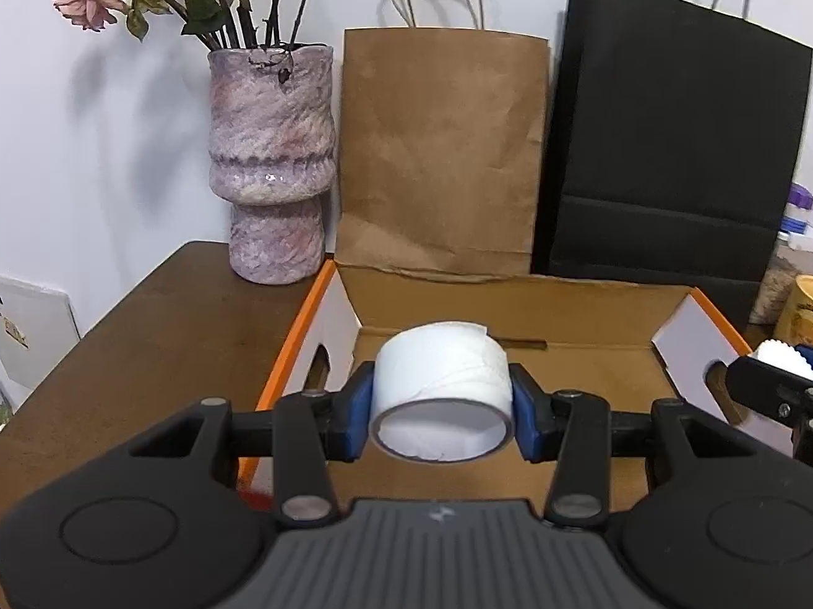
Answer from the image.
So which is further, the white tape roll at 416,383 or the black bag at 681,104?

Looks like the black bag.

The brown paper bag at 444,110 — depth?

43 centimeters.

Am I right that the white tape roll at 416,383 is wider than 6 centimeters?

Nope.

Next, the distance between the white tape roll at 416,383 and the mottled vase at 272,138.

I get 34 centimeters.

